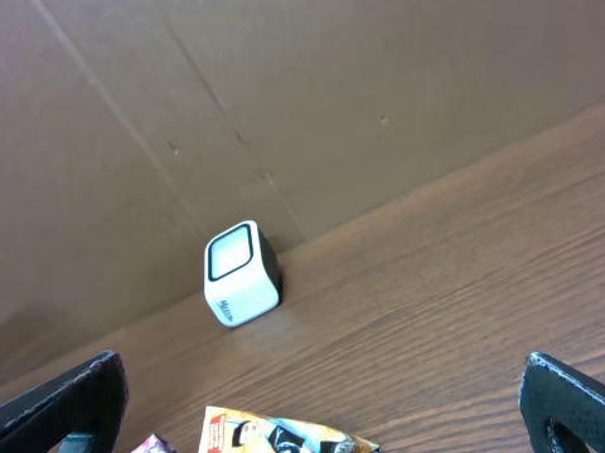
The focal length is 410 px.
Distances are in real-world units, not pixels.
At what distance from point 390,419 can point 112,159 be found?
1.832ft

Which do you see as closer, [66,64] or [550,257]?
[550,257]

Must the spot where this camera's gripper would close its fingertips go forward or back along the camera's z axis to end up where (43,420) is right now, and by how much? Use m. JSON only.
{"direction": "back", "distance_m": 0.025}

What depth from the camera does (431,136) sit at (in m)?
0.581

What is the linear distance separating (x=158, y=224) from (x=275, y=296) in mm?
277

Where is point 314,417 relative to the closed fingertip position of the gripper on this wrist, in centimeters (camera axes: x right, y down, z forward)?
(0.6, 12.7, 25.0)

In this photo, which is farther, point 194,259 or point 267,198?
point 194,259

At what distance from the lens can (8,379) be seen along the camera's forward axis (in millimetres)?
897

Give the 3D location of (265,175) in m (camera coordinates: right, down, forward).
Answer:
(-0.056, -0.079, 0.635)

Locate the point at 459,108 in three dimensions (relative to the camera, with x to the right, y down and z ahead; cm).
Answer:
(22.0, -16.5, 56.0)

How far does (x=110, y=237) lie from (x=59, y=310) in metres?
0.212

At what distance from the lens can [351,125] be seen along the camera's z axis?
1.925 ft

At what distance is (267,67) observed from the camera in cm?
56.4

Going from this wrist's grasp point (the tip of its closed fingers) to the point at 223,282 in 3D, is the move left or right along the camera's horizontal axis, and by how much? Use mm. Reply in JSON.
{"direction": "left", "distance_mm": 105}

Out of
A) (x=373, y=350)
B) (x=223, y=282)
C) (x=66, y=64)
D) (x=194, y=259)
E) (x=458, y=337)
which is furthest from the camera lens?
(x=194, y=259)

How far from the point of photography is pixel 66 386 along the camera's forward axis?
0.252 feet

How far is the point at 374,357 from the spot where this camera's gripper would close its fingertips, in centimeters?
28.8

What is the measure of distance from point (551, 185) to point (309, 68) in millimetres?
339

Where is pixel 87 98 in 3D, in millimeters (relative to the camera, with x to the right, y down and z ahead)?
(-314, -188, 610)

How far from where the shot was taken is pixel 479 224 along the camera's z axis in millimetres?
448

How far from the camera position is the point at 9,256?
29.61 inches

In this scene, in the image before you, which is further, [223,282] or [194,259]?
[194,259]

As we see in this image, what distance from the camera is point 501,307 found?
0.333 m

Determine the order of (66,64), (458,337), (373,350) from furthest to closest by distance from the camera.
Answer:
(66,64), (373,350), (458,337)

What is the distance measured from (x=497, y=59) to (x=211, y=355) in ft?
1.766

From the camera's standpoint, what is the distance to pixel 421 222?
52.2cm

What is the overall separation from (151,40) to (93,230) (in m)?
0.335
